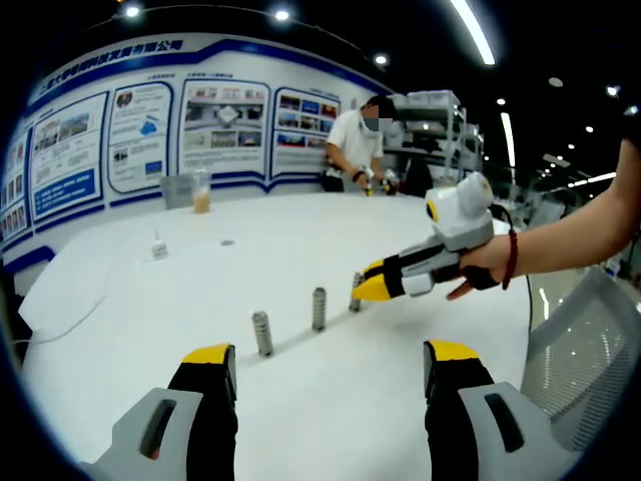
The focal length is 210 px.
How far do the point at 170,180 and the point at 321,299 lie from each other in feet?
5.090

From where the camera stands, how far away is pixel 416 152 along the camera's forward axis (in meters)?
2.137

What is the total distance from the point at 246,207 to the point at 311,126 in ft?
6.466

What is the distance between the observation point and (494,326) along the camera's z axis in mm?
234

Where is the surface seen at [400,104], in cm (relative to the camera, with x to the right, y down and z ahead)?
(94.1, -178.1, 214.1)

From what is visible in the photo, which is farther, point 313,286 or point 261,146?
point 261,146

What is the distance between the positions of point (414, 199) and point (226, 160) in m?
1.792

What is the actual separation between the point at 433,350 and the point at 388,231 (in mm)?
581

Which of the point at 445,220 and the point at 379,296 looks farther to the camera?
the point at 379,296

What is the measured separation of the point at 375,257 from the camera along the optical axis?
0.461 metres

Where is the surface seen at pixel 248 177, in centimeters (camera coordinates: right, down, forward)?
(-82.9, -73.0, 210.7)

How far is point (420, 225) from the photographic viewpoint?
75.8cm

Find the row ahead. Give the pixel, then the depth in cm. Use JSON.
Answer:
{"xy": [317, 309], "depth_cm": 23.2}

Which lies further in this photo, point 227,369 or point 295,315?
point 295,315

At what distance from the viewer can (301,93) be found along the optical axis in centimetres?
205.8

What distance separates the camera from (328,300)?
1.000 feet

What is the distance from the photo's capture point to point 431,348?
0.091 metres

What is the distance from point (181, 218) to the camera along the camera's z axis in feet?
2.173
